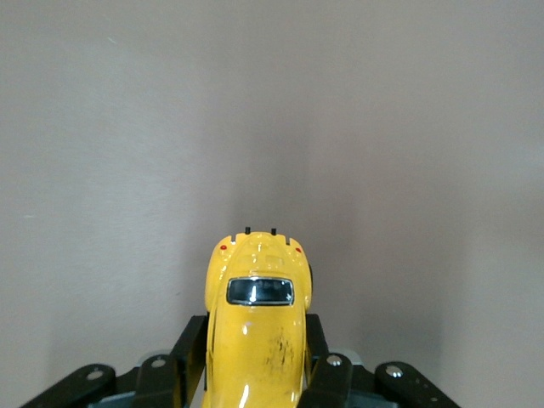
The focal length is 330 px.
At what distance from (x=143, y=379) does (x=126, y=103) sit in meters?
0.208

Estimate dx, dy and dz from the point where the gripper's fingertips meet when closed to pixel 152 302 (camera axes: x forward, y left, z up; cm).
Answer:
(8.5, 8.2, -1.0)

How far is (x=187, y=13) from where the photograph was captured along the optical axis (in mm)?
258

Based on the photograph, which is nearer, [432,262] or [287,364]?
[287,364]

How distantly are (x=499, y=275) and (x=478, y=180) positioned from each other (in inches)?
3.67

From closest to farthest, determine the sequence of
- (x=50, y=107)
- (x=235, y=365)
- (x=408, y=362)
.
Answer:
(x=235, y=365) → (x=50, y=107) → (x=408, y=362)

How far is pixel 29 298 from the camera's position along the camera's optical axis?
23.3cm

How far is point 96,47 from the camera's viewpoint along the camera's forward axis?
0.802 feet

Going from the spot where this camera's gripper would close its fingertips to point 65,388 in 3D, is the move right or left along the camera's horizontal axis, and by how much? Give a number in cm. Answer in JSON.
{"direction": "left", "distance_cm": 5.4}

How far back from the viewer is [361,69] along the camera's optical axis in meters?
0.286

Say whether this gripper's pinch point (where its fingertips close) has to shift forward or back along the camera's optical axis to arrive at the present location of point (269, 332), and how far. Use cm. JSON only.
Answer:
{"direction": "back", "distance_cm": 4.3}

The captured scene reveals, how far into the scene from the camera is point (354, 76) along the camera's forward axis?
28.5 centimetres

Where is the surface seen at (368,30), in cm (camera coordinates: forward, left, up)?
(28.8, -8.3, 15.6)

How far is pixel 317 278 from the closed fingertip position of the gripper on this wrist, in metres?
0.120

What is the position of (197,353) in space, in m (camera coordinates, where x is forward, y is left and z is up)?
(0.140, 0.033, -0.062)

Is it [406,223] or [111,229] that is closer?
[111,229]

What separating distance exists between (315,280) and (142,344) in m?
0.144

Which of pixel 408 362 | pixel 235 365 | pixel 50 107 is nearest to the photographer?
pixel 235 365

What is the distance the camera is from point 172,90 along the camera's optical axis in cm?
25.5

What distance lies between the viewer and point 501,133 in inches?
12.36

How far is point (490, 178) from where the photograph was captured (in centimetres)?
31.1

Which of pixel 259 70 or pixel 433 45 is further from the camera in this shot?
pixel 433 45

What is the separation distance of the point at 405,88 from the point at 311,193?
5.10 inches

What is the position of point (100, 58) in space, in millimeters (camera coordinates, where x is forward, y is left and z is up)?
(245, 130, 112)

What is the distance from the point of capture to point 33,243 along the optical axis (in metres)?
0.234

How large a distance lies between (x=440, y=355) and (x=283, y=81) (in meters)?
0.281

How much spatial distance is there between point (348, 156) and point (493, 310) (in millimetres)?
204
